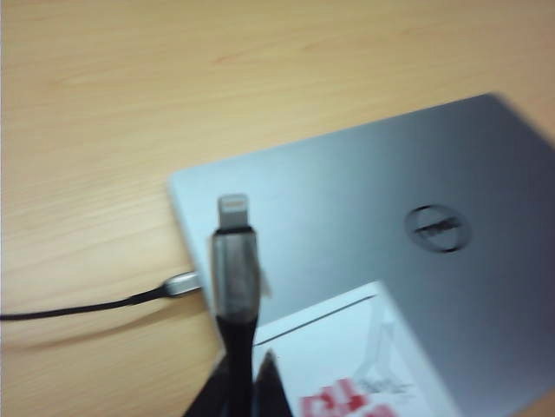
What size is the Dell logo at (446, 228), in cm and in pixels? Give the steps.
Physical size ≈ 4.6 cm
Edges: (406, 228), (469, 228)
Apparent size = 469 - 406 = 63 px
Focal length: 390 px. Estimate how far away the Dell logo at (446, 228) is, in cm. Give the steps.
Depth = focal length × physical size / apparent size = 390 × 4.6 / 63 = 28.5 cm
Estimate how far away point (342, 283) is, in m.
0.241
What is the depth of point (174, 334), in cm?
23.2
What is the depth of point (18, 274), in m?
0.245
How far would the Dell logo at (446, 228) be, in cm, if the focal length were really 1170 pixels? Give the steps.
Depth = focal length × physical size / apparent size = 1170 × 4.6 / 63 = 85.4 cm
